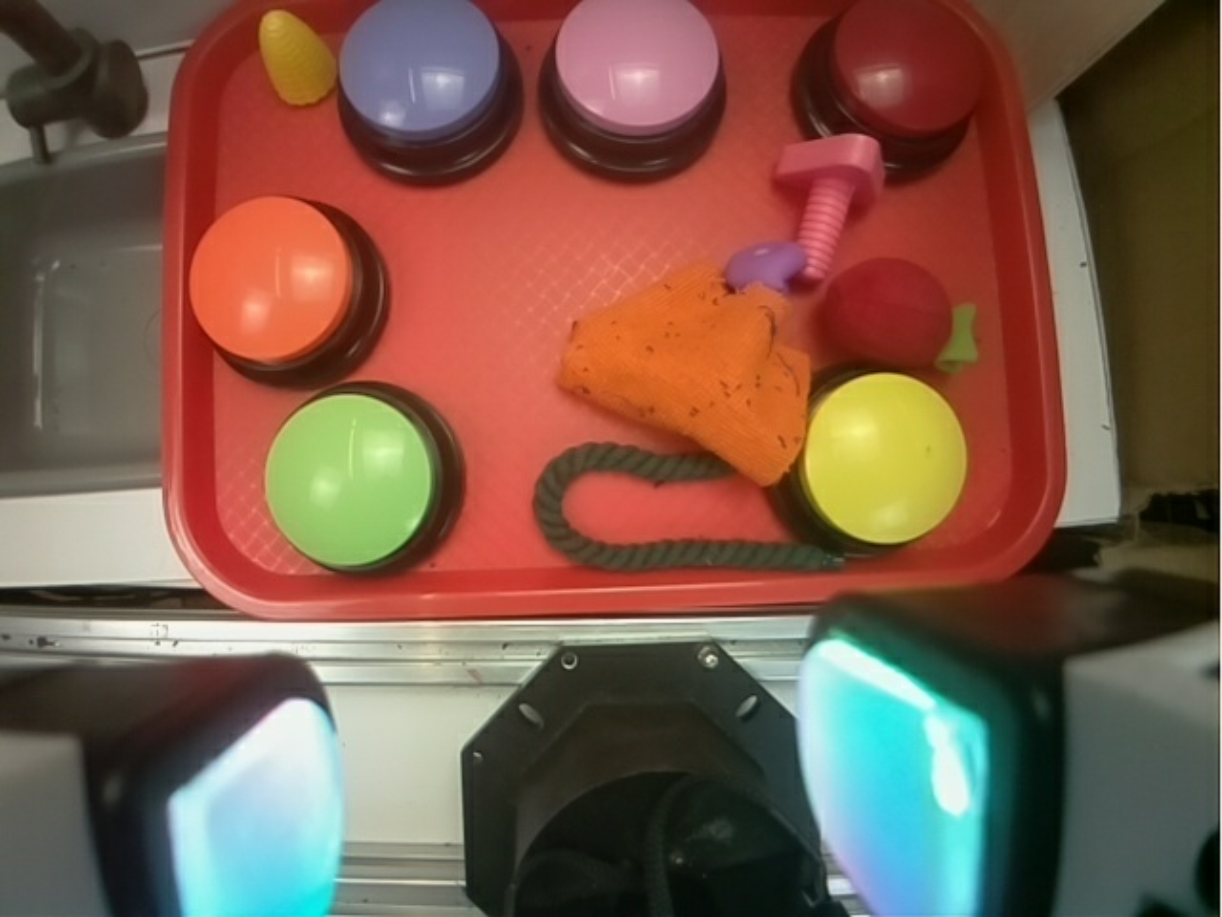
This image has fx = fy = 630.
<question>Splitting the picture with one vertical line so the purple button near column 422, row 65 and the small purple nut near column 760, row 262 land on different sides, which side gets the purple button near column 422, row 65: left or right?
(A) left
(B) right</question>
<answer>A</answer>
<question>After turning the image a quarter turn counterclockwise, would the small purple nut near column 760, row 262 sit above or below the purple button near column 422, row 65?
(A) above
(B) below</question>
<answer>A</answer>
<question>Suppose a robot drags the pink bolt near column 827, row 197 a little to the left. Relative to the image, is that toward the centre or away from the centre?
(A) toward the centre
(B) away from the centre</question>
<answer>A</answer>
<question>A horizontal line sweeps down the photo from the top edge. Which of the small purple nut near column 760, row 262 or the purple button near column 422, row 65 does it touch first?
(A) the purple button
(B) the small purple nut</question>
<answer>A</answer>
